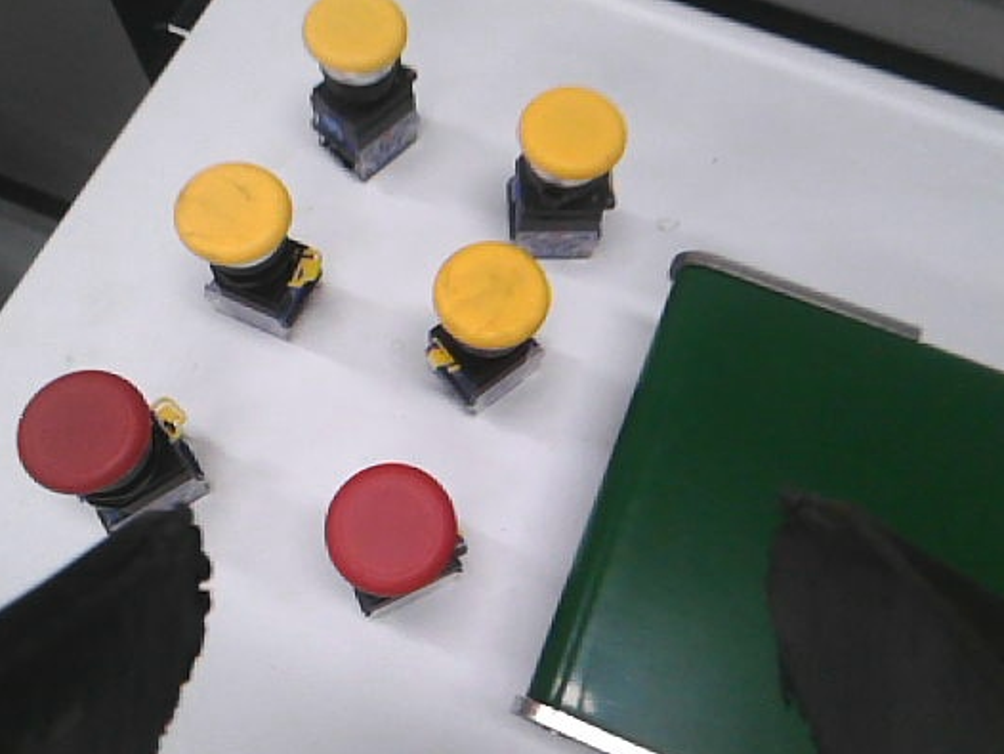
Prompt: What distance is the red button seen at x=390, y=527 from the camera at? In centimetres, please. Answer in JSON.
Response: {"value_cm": 27.0}

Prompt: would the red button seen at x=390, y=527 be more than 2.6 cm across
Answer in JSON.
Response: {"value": true}

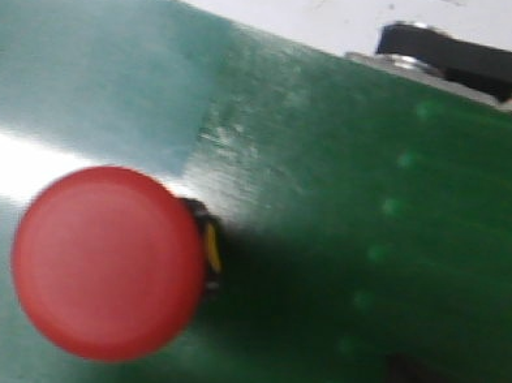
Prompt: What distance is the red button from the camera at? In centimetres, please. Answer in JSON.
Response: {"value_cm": 11.2}

